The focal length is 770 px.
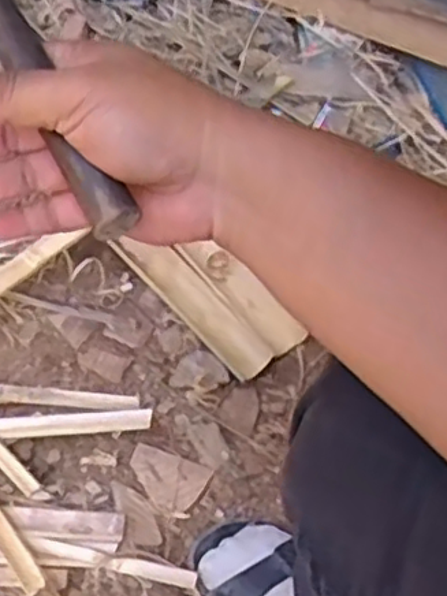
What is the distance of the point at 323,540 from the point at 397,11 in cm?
76.5

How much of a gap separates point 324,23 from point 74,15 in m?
0.34

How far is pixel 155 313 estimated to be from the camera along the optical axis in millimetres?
909

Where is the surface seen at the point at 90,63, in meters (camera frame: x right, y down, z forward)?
(-0.056, -0.098, 0.327)

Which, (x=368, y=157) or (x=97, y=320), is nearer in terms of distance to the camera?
(x=368, y=157)

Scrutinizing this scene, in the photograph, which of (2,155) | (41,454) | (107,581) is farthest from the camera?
(41,454)

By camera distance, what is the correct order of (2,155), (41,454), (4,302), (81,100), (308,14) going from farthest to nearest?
1. (308,14)
2. (4,302)
3. (41,454)
4. (2,155)
5. (81,100)

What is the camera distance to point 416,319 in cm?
31.5

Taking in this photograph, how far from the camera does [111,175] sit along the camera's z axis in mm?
323

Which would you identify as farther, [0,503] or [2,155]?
[0,503]

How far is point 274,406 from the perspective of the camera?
33.91 inches

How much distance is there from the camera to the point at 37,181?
1.225 ft

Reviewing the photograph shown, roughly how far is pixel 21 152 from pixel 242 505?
534 mm

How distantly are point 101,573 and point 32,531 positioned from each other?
3.17 inches

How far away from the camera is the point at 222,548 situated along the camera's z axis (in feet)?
2.41

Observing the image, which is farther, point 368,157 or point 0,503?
point 0,503

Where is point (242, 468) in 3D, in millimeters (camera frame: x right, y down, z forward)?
(20, 179, 810)

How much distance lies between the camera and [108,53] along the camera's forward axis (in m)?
0.33

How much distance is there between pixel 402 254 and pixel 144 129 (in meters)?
0.11

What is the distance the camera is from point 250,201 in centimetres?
32.3

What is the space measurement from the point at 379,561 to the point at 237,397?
476mm

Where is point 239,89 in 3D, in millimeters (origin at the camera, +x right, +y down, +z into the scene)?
(20, -269, 1020)

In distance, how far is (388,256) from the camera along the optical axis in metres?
0.31
